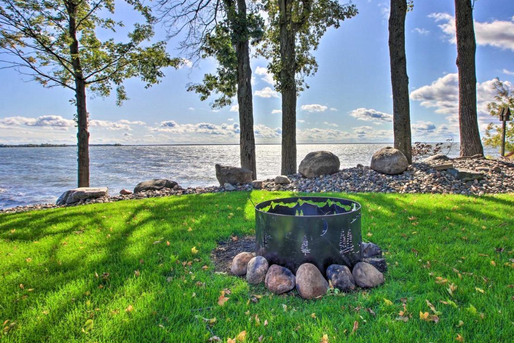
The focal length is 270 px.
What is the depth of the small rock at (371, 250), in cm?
340.2
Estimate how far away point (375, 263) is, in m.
3.125
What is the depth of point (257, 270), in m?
2.914
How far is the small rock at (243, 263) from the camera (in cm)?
310.6
